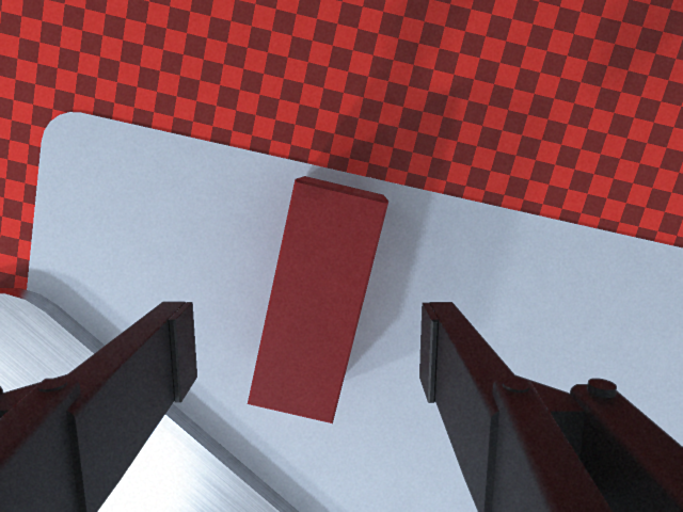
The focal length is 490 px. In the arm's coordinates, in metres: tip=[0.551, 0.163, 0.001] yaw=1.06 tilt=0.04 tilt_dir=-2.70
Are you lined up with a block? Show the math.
Block: at (316, 298)
Spot straight below the gripper: (319, 298)
Offset right in the picture ≈ -0.001 m
Offset up in the picture ≈ 0.000 m
Picture right, in the arm's axes = (cos(yaw), sin(yaw)) = (cos(1.06), sin(1.06)) = (0.489, 0.872)
Picture up, in the arm's axes = (-sin(yaw), cos(yaw)) = (-0.872, 0.489)
Move = offset right * picture right + offset up * picture up = -0.001 * (0.489, 0.872) + 0.000 * (-0.872, 0.489) = (0.000, -0.001) m
Goal = tip + move = (0.551, 0.163) + (0.000, -0.001) = (0.551, 0.162) m
Distance to move = sqrt(0.000^2 + (-0.001)^2) = 0.001 m
Lined up (within 0.02 m)? 0.001 < 0.02, so yes
